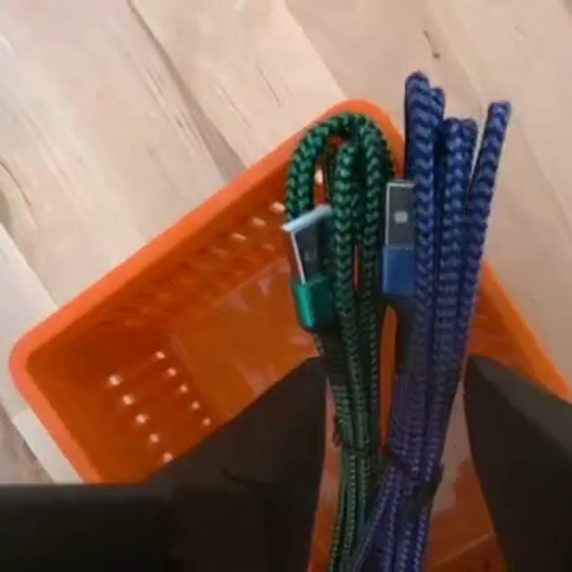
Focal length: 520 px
Compute the distance along the gripper's forward axis from the finger tips to the orange perforated plastic basket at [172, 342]. A rough figure will do.
roughly 75 mm
Give the lateral move that would center the gripper on the orange perforated plastic basket. A rough figure will do.
left: 77 mm
